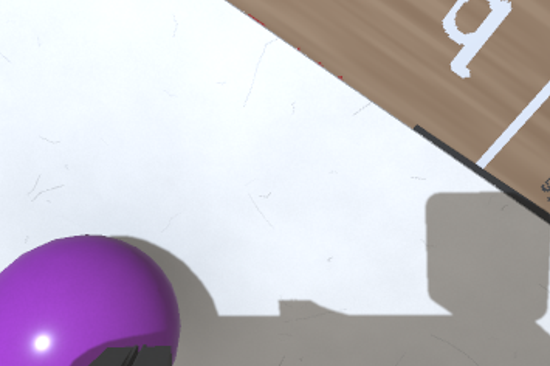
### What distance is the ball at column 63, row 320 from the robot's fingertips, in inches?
2.3 inches away.

